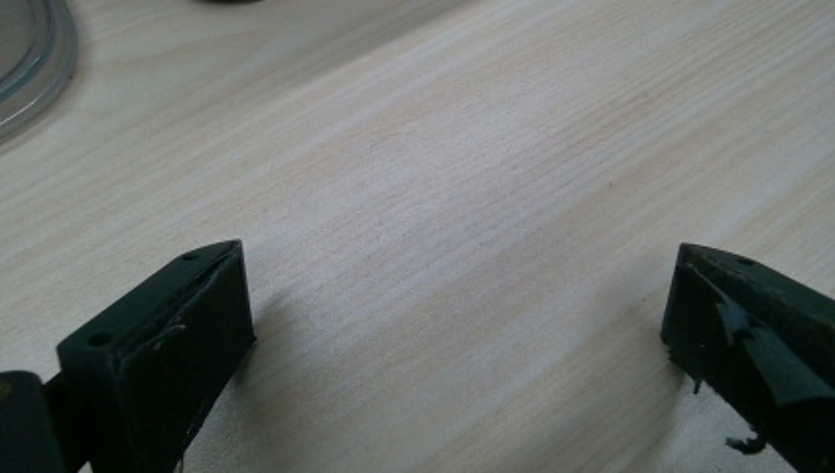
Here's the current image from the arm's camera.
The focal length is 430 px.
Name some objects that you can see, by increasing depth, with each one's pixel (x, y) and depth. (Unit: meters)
black object: [138, 381], 0.062 m
black object: [733, 324], 0.069 m

